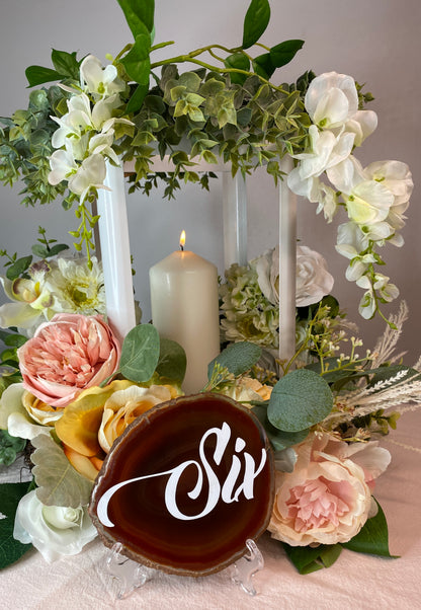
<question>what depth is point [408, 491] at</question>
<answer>66.2 cm</answer>
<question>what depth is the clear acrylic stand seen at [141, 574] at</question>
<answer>55.2 cm</answer>
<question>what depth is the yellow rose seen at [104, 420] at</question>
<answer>56.4 cm</answer>
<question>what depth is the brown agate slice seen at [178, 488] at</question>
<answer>55.2 cm</answer>
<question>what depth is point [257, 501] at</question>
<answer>56.3 cm</answer>
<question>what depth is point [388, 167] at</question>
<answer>60.1 cm</answer>
